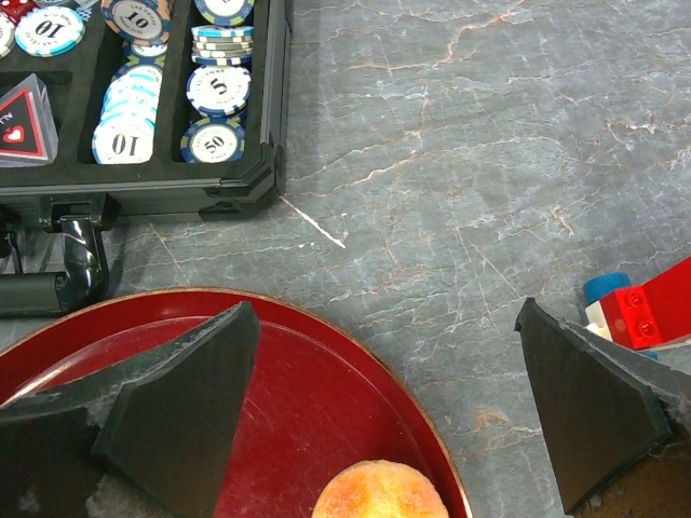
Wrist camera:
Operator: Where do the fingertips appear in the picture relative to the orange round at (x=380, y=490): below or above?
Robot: above
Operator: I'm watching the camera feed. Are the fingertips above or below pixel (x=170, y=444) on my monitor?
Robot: above
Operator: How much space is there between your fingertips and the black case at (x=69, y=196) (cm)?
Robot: 21.1
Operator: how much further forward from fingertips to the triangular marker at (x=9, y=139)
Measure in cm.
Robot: 14.0
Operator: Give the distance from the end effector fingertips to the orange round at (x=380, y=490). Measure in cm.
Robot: 11.0
